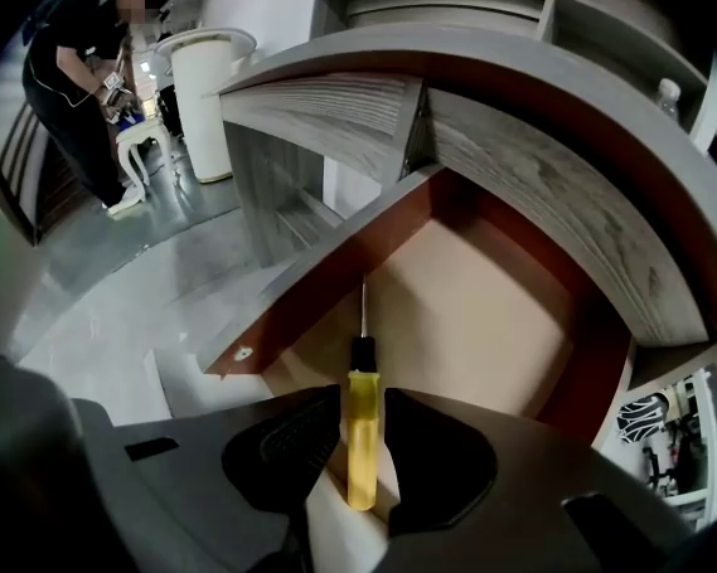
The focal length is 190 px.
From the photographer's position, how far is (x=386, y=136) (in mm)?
104

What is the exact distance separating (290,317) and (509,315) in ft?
0.51

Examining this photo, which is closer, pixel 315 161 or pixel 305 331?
pixel 305 331

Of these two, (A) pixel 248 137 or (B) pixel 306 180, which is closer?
(A) pixel 248 137

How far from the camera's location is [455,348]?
11.9cm

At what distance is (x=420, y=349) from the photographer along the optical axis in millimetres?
122

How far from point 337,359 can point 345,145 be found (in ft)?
0.54

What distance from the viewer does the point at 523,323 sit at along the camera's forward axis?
11.5 centimetres

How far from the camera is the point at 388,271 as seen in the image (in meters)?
0.14

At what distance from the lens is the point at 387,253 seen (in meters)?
0.14

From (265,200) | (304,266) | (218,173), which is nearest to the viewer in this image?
(304,266)

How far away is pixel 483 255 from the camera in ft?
0.46

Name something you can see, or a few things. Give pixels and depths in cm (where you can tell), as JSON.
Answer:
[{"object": "screwdriver", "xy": [361, 436]}, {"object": "white round stand", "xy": [204, 96]}, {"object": "open drawer", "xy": [488, 310], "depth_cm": 12.4}]

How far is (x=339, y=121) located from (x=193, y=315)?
0.88 m

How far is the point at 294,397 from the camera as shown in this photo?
80 mm

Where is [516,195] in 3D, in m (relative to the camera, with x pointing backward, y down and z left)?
(-0.084, -0.053, -0.090)

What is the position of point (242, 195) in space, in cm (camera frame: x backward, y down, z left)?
(-54.9, -30.5, 38.7)

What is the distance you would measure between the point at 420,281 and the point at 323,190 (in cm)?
77.9
